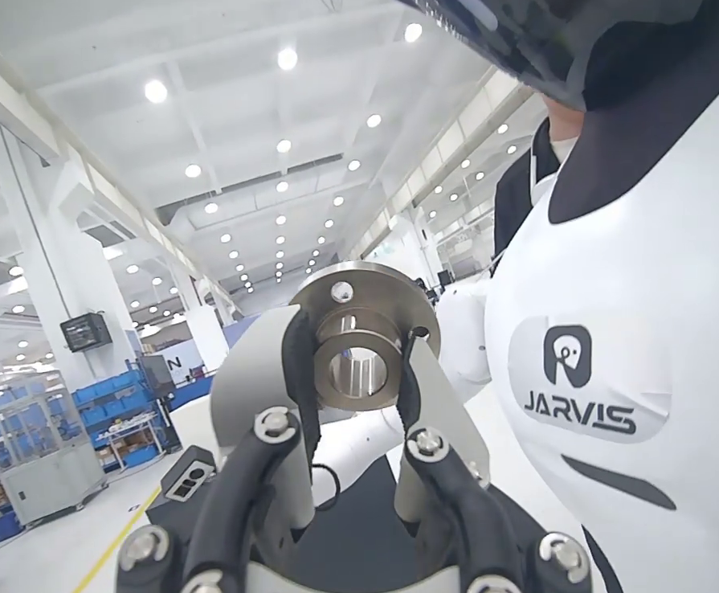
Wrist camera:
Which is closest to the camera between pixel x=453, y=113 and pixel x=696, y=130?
Pixel x=696, y=130
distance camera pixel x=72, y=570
2.86 meters
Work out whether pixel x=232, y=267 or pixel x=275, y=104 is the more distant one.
Pixel x=232, y=267
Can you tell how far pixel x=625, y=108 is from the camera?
0.23 meters
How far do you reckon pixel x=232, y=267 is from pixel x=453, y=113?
5.74 meters
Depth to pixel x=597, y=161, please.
0.23 meters
